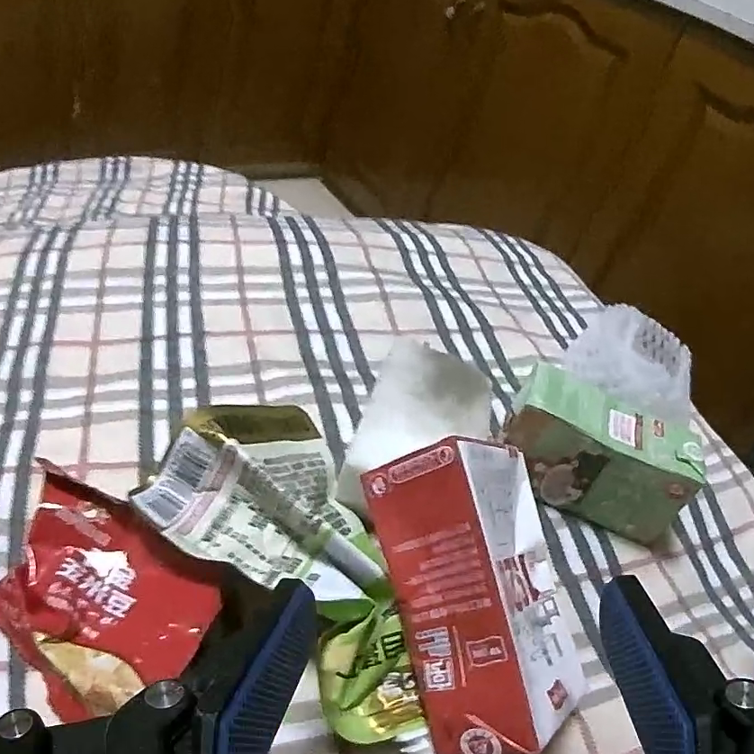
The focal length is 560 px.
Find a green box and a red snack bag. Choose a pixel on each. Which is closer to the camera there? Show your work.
Green box: at (622, 467), depth ~ 22.1 cm
Red snack bag: at (102, 605), depth ~ 13.3 cm
Depths: 13.3 < 22.1
Closer to the camera: red snack bag
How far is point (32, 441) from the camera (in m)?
0.181
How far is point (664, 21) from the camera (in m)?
0.587
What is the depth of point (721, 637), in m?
0.220
